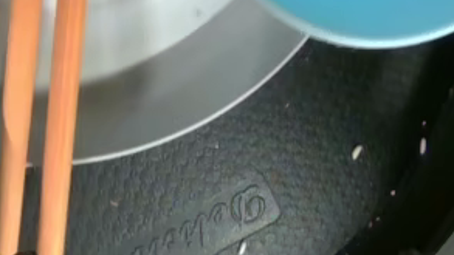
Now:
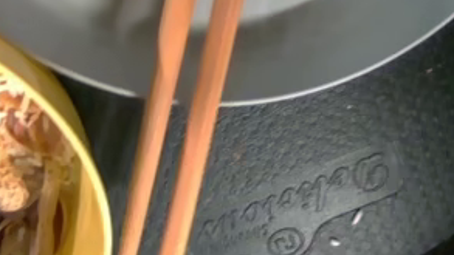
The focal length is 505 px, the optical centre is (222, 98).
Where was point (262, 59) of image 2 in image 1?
[118, 113]
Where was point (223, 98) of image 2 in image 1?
[78, 155]
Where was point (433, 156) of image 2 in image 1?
[304, 182]
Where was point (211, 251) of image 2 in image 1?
out of view
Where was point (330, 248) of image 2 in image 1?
out of view
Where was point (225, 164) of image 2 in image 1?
[103, 213]
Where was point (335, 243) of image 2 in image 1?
out of view
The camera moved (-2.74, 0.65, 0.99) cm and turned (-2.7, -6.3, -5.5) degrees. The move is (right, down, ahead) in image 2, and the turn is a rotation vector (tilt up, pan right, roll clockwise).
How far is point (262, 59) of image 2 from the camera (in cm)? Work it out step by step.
Same point in image 1: (118, 113)
Lens distortion: small
Corrected for the turn = (118, 113) rotated by (2.7, 6.3, 5.5) degrees = (175, 82)
Disparity in x = 175 - 262 = -87 px
Pixels from centre = 175 - 222 = -47 px
Depth = (focal length × move right - pixels from centre × move ahead) / disparity = (505 × (-2.74) - (-47) × 0.99) / (-87) = (-1383.7 - (-46.53)) / (-87) = -1337.17 / (-87) = 15.4 cm
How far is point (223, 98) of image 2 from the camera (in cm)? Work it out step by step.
Same point in image 1: (78, 155)
Lens distortion: small
Corrected for the turn = (78, 155) rotated by (2.7, 6.3, 5.5) degrees = (133, 119)
Disparity in x = 133 - 223 = -90 px
Pixels from centre = 133 - 222 = -89 px
Depth = (focal length × move right - pixels from centre × move ahead) / disparity = (505 × (-2.74) - (-89) × 0.99) / (-90) = (-1383.7 - (-88.11)) / (-90) = -1295.59 / (-90) = 14.4 cm
